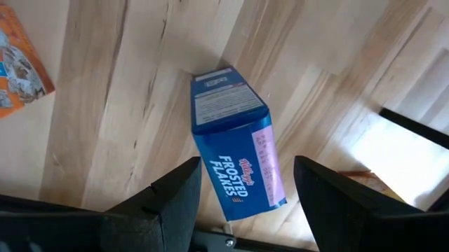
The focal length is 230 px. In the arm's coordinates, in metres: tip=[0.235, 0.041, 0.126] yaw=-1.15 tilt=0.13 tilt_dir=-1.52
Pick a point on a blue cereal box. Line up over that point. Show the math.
Blue cereal box: pixel (231, 119)
Where the gripper would land: (245, 150)
Error right in the picture: about -0.008 m
Error up in the picture: about 0.017 m
Picture right, in the arm's axes = (cos(yaw), sin(yaw)) = (cos(-1.15), sin(-1.15)) = (0.408, -0.913)
Picture up, in the arm's axes = (-sin(yaw), cos(yaw)) = (0.913, 0.408)
Move = error right * picture right + error up * picture up = -0.008 * (0.408, -0.913) + 0.017 * (0.913, 0.408) = (0.012, 0.014) m
New position = tip + move = (0.235, 0.041) + (0.012, 0.014) = (0.247, 0.055) m
Distance to move = sqrt(0.012^2 + 0.014^2) = 0.018 m
Already lined up (within 0.02 m)? 0.018 < 0.02, so yes
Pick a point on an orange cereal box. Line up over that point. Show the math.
Orange cereal box: pixel (25, 82)
Where the gripper would land: (245, 150)
Error right in the picture: about -0.162 m
Error up in the picture: about 0.021 m
Picture right, in the arm's axes = (cos(yaw), sin(yaw)) = (cos(-1.15), sin(-1.15)) = (0.408, -0.913)
Picture up, in the arm's axes = (-sin(yaw), cos(yaw)) = (0.913, 0.408)
Move = error right * picture right + error up * picture up = -0.162 * (0.408, -0.913) + 0.021 * (0.913, 0.408) = (-0.047, 0.156) m
New position = tip + move = (0.235, 0.041) + (-0.047, 0.156) = (0.188, 0.197) m
Distance to move = sqrt((-0.047)^2 + 0.156^2) = 0.163 m
Already lined up (within 0.02 m)? 0.163 >= 0.02, so no
